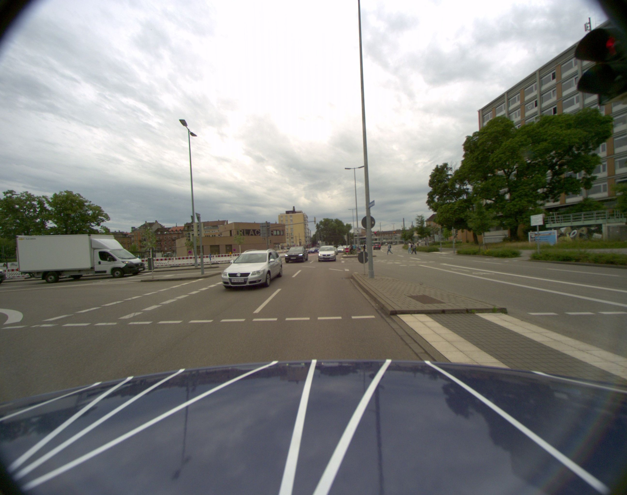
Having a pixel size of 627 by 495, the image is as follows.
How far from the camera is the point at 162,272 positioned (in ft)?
60.5

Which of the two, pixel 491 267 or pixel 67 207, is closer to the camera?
pixel 491 267

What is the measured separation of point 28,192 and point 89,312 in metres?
84.1

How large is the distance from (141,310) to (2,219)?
82597 mm

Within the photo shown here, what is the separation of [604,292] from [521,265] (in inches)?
368

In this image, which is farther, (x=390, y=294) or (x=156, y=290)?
(x=156, y=290)

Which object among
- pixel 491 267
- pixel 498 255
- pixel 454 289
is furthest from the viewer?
pixel 498 255

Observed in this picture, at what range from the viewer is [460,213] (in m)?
35.5

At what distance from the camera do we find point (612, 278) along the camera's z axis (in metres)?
9.63

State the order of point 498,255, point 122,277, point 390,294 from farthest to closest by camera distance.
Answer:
point 498,255, point 122,277, point 390,294

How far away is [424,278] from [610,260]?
1052 cm

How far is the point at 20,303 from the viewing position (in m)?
9.47

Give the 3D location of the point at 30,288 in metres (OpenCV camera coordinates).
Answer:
(-18.49, 2.48, 14.31)

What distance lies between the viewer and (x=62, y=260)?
15.1 meters

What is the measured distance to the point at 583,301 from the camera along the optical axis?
6187mm

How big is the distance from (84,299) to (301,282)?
30.4 ft

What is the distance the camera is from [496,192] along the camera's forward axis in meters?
31.1

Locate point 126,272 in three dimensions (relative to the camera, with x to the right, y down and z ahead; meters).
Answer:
(-13.51, 1.60, 15.79)

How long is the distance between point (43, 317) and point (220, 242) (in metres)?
39.1

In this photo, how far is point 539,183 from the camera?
28.4m

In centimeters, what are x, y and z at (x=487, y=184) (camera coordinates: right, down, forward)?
(2464, -933, 3150)

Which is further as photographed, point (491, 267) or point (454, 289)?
point (491, 267)

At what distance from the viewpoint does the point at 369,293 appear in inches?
289
